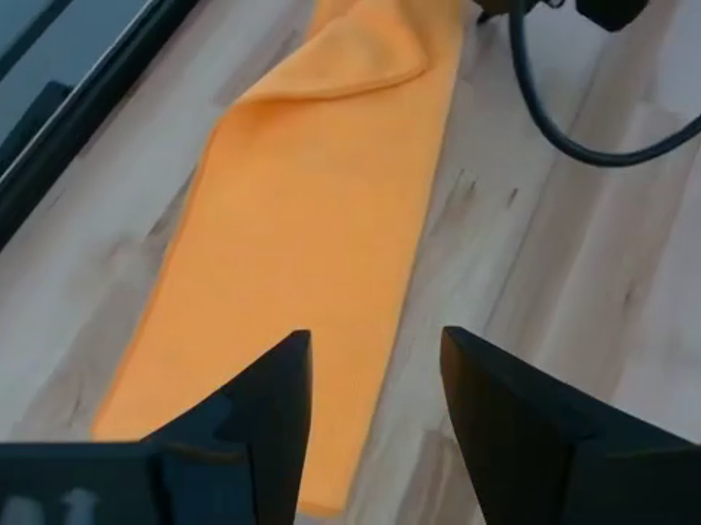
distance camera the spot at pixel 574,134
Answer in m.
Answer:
Approximately 0.326 meters.
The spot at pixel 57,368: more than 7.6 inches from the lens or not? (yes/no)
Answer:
Yes
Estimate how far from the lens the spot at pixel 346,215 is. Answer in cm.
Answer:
The depth is 31.5 centimeters.
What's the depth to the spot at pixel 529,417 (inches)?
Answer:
Roughly 2.6 inches.
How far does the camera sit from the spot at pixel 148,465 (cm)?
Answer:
Depth: 3.5 centimeters.
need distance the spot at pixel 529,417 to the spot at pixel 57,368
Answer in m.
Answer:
About 0.315 meters apart.
